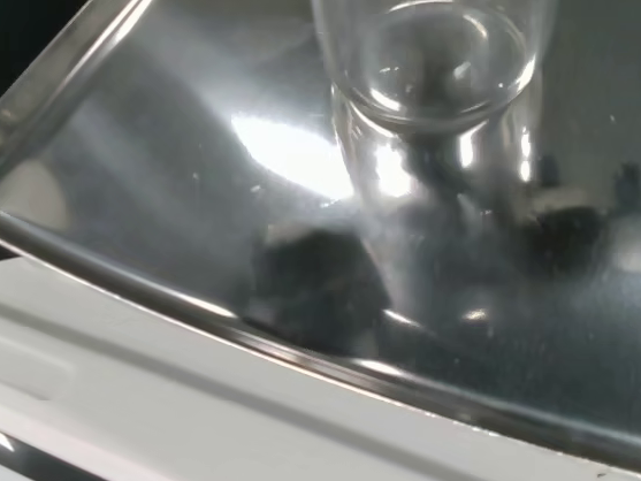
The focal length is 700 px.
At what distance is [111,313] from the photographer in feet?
0.497

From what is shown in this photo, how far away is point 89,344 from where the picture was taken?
0.149 m

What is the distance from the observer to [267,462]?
0.128 m

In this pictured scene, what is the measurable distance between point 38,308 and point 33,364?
0.013 m

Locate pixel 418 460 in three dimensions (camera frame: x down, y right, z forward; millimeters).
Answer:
(39, 17, 124)

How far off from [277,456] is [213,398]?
1.8 cm

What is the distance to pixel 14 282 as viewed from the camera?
0.528 feet

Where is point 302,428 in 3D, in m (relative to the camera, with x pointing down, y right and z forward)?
(0.035, -0.003, 0.129)

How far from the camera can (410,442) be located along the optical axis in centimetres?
12.5

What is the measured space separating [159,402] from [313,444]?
33 mm

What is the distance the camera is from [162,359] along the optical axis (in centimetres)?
14.4

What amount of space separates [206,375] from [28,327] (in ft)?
0.144

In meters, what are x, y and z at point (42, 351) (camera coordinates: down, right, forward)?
(0.023, -0.059, 0.150)

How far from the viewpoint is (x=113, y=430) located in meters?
0.138

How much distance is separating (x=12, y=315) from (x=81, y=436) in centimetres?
3.5

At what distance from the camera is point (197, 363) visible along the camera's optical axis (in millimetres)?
141

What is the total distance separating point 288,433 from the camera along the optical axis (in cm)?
13.0

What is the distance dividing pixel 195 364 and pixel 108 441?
0.070 ft
